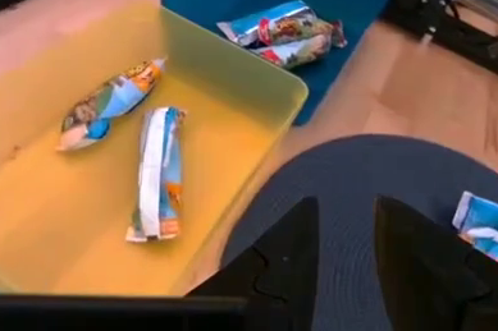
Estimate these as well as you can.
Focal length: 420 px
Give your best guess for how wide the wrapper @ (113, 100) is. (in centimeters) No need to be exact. I'd say 3 cm.
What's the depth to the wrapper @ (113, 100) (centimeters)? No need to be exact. 35 cm or so.
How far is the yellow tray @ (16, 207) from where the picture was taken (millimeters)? The depth is 292 mm.
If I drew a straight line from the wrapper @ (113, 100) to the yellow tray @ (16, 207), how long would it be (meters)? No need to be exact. About 0.11 m, straight-line.
